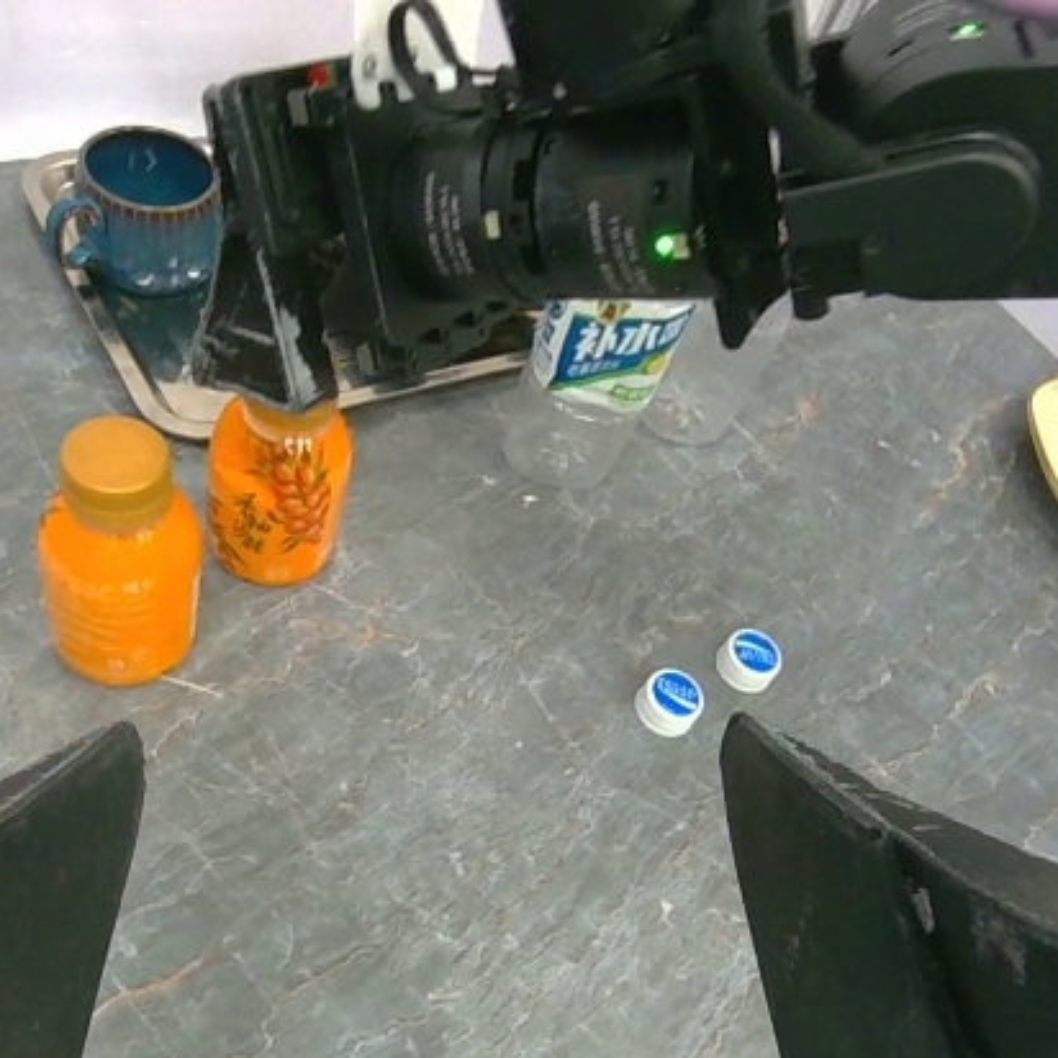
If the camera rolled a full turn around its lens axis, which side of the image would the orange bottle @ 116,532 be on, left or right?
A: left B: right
A
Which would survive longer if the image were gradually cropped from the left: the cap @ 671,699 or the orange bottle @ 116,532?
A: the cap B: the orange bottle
A
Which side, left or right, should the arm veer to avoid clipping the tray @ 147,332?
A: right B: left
A
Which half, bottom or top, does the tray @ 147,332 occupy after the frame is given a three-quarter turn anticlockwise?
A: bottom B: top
B
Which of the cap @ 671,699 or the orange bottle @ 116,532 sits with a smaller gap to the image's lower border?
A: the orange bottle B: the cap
B
